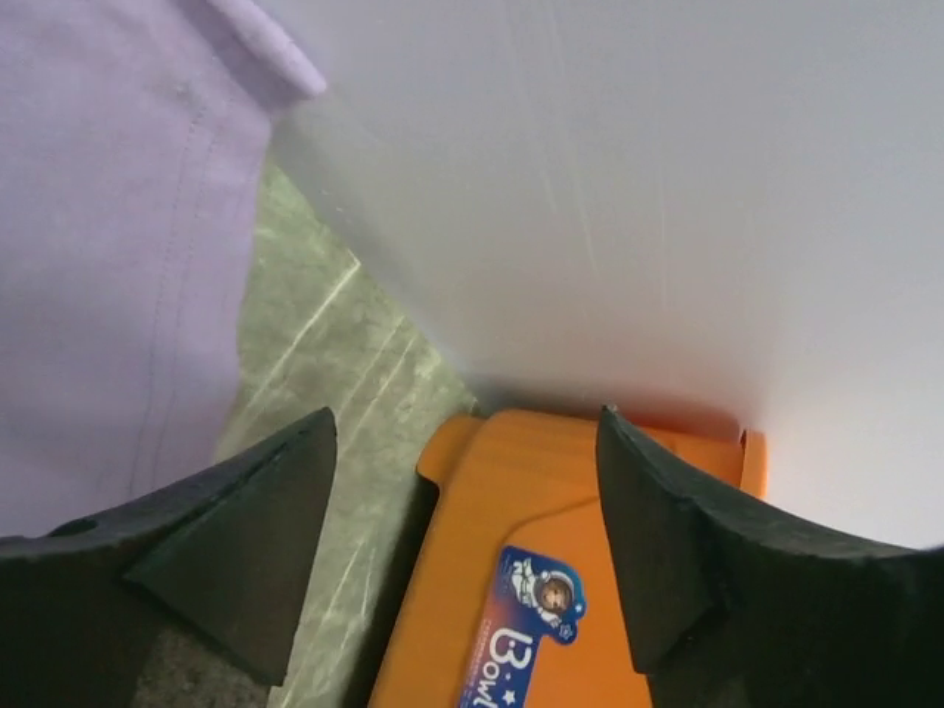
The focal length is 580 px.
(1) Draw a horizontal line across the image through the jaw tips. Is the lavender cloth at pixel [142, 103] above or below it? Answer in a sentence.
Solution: In the image, the lavender cloth at pixel [142, 103] is above the jaw tips.
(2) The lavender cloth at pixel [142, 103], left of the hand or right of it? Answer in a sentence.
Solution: Relative to the gripper, the lavender cloth is on the left.
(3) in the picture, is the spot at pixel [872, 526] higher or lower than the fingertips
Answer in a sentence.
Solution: In the picture, the spot at pixel [872, 526] appears lower than the fingertips.
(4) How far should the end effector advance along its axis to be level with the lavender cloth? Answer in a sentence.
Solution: Only counting the approach direction, the lavender cloth is forward of the fingertip plane by 5.8 centimeters.
